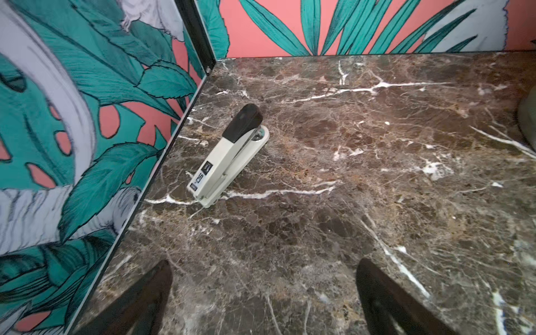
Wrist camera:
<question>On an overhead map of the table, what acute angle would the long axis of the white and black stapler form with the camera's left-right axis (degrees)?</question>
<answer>52 degrees.</answer>
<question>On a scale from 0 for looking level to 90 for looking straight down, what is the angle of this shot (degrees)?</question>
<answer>58 degrees.</answer>
